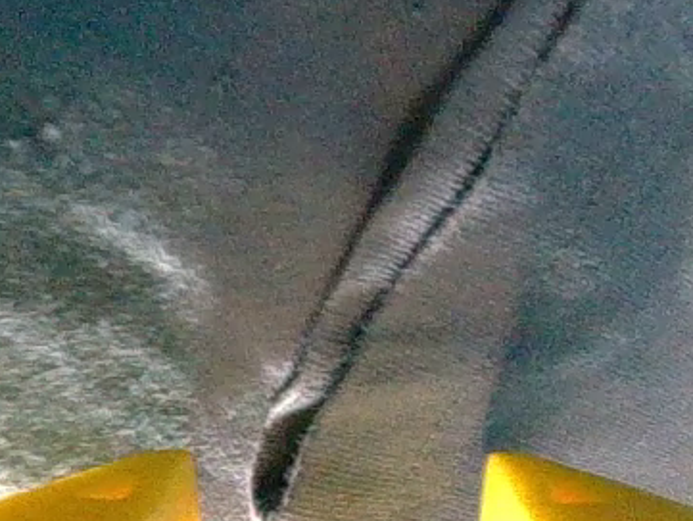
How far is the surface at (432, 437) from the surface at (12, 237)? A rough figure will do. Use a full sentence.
The straight-line distance between the surface at (432, 437) and the surface at (12, 237) is 7 cm.
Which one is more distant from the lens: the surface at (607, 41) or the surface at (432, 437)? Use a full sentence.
When the surface at (607, 41) and the surface at (432, 437) are compared by camera distance, the farther is the surface at (432, 437).
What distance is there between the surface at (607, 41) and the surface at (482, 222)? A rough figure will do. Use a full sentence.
The 3D distance between the surface at (607, 41) and the surface at (482, 222) comes to 3 cm.
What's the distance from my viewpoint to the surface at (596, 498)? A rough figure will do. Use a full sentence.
The surface at (596, 498) lies at roughly 8 cm from the camera.
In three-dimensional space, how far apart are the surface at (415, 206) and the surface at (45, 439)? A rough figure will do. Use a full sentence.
In the real scene, the surface at (415, 206) and the surface at (45, 439) are separated by 6 cm, point to point.
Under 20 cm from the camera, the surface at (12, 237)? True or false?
true
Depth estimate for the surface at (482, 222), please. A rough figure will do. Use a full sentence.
The z-distance from the camera to the surface at (482, 222) is 10 cm.
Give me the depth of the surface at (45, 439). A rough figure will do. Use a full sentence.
The distance from the camera to the surface at (45, 439) is 10 cm.
